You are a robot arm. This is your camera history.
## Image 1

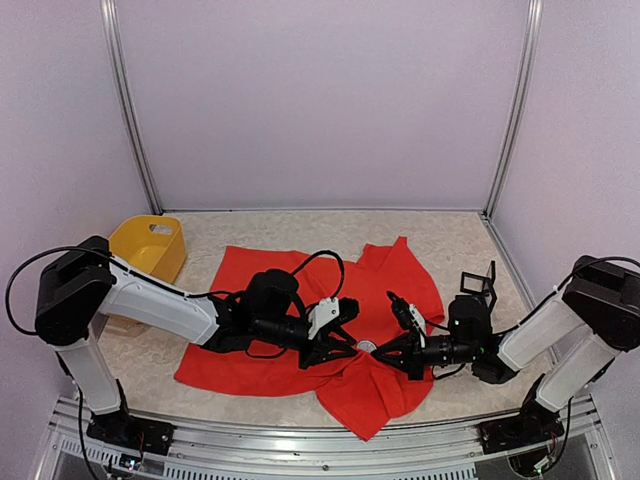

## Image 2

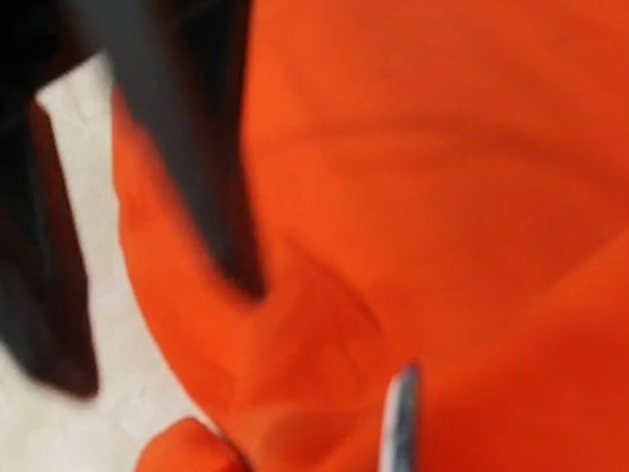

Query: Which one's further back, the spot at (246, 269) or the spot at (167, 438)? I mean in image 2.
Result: The spot at (167, 438).
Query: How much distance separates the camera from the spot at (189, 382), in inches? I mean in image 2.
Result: 9.3 inches.
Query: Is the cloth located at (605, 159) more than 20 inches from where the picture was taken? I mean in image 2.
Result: Nope.
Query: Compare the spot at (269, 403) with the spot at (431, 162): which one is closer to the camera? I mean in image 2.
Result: The spot at (269, 403).
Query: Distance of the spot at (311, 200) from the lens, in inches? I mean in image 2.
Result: 10.6 inches.
